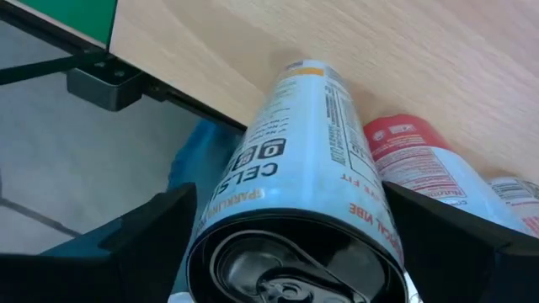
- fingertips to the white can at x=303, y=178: 3.3 centimeters
